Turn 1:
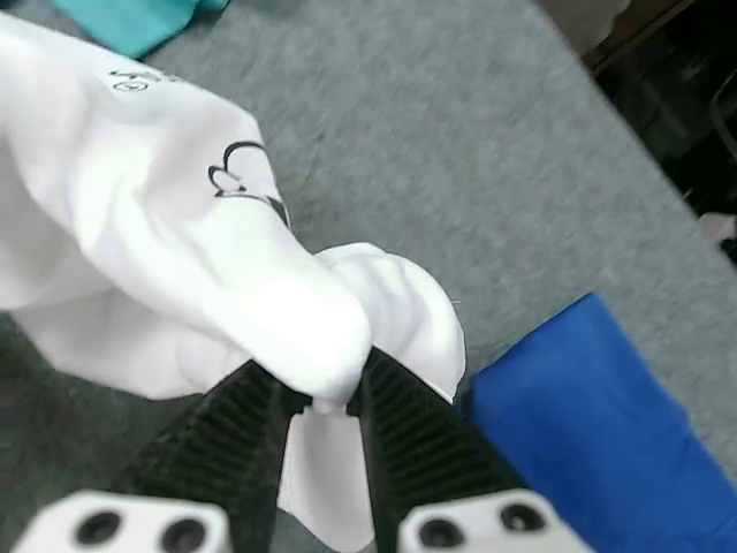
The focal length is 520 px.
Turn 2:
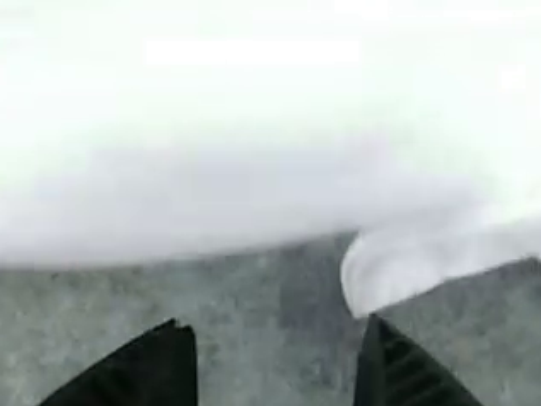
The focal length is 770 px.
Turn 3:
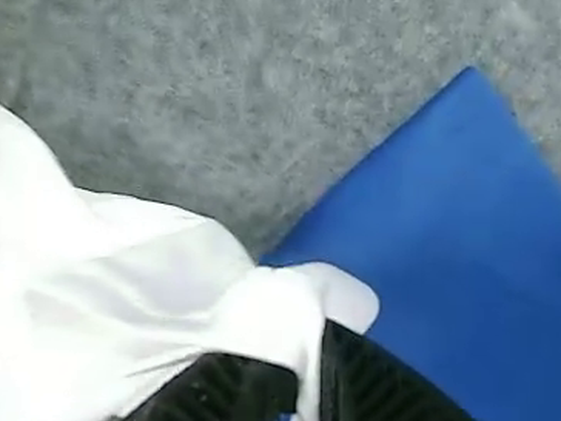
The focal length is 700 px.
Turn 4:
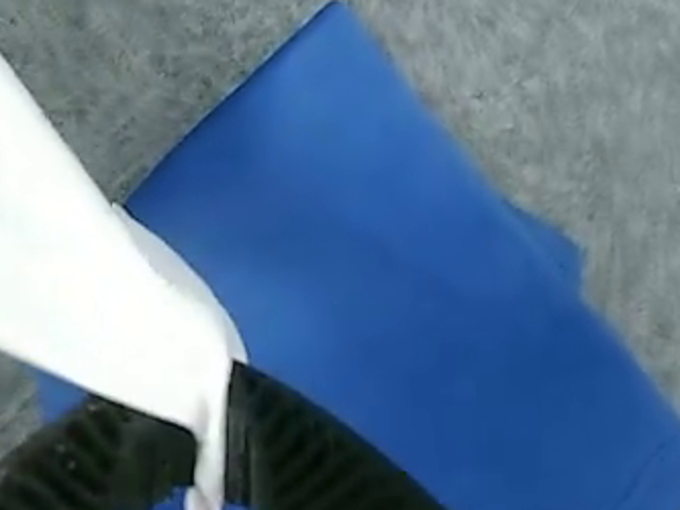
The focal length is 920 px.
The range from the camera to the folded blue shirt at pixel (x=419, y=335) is 10.6 inches.
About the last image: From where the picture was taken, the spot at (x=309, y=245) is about 10.3 inches away.
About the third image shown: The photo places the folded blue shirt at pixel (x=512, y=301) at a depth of 9.1 inches.
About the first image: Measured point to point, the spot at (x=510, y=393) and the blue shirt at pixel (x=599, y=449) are 2.7 inches apart.
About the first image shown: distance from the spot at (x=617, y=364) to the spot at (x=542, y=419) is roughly 2.8 inches
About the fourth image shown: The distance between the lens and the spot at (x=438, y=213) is 10.8 inches.
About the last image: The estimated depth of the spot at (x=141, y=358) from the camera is 5.1 inches.
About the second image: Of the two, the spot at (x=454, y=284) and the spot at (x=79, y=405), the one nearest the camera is the spot at (x=79, y=405).
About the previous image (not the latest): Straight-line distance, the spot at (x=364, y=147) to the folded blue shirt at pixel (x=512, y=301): 3.0 inches.
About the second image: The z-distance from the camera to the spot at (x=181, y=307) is 5.7 inches.
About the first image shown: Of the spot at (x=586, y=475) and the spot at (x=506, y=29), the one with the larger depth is the spot at (x=506, y=29).
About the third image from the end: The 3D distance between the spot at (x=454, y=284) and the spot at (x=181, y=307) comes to 2.0 inches.
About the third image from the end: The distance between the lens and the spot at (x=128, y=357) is 4.8 inches.
